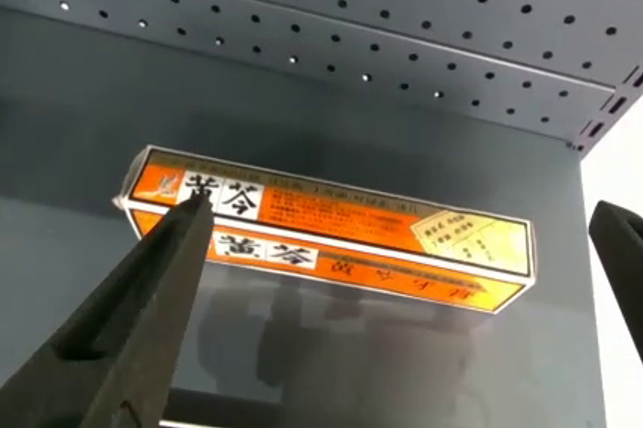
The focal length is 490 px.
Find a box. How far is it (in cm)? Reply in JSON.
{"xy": [304, 227], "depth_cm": 22.3}
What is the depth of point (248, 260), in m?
0.253
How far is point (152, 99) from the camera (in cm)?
30.0
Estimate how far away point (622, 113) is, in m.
0.326
